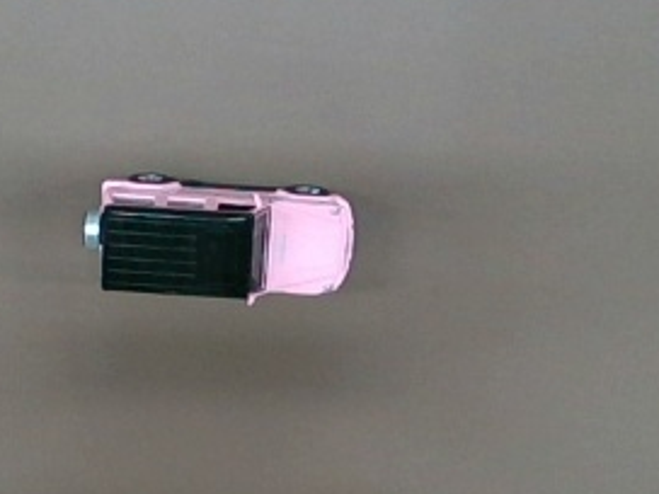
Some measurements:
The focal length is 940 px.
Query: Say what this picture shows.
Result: It shows a small pink and black toy jeep on a plain, greyish surface.
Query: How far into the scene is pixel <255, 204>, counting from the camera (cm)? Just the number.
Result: 41.7
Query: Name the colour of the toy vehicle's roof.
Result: The roof is black.
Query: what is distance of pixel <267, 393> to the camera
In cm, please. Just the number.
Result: 51.2
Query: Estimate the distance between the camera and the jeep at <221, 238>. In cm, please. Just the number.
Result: 40.9
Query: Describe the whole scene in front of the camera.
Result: A pink toy jeep with a black roof is seen from above on a plain grey-brown surface. Its hood points to the right, and a silver spare wheel sticks out at the back. Nothing else is on the surface.
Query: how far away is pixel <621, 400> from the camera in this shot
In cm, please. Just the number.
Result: 52.8
